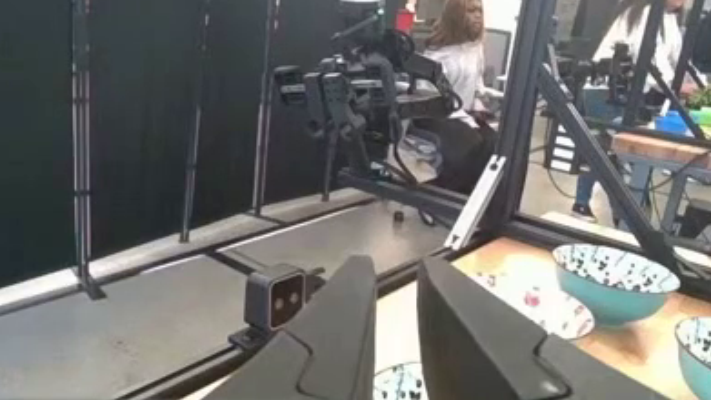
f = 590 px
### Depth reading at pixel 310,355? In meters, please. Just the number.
0.07

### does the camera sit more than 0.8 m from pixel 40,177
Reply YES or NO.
YES.

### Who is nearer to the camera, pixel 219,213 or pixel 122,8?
pixel 122,8

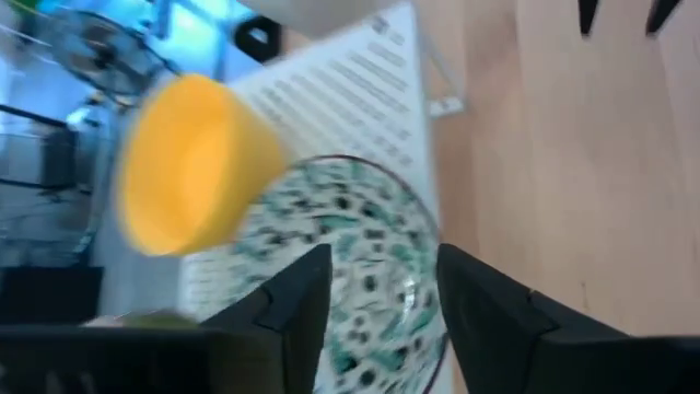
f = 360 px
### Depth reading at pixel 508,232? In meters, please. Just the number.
0.29

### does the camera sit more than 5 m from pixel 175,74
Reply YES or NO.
NO.

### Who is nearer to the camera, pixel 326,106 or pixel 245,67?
pixel 326,106

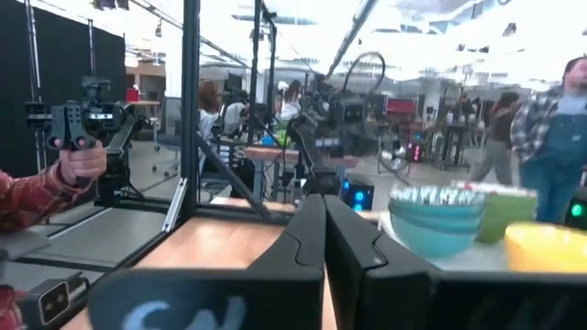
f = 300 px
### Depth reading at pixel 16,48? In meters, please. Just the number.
1.86

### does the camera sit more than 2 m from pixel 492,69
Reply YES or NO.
YES.

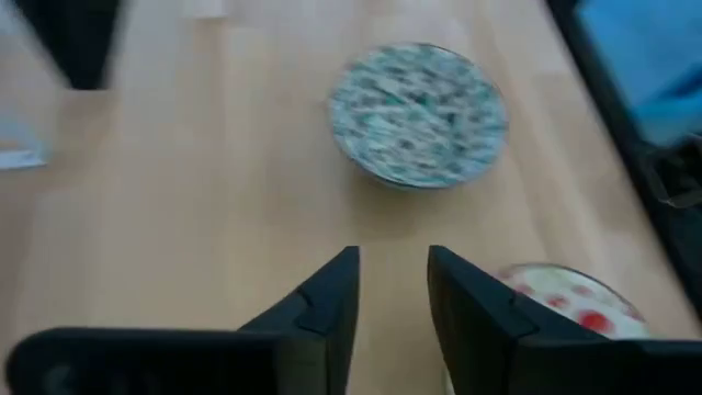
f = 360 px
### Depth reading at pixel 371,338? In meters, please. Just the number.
0.24

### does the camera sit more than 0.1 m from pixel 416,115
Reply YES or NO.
YES.

